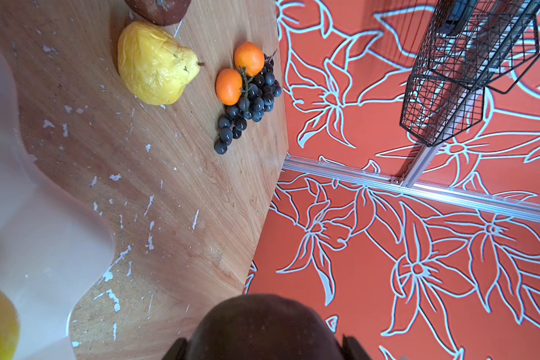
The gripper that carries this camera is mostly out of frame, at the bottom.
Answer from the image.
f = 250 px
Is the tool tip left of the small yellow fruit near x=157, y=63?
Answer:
no
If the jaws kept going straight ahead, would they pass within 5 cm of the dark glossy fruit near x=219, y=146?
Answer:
no
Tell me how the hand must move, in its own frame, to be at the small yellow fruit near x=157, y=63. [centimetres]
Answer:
Move the gripper 7.7 cm left, 9.3 cm up and 15.2 cm forward.
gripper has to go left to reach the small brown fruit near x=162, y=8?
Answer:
yes
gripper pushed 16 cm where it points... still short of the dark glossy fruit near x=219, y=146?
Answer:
yes
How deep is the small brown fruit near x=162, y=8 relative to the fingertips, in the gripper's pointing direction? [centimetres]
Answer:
Around 17.0 cm to go.
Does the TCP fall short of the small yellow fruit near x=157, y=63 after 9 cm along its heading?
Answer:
yes
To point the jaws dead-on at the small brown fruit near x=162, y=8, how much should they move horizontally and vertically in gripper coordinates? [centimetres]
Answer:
To center the small brown fruit near x=162, y=8 on the tool axis, the gripper moves 7.4 cm left and 12.8 cm up.
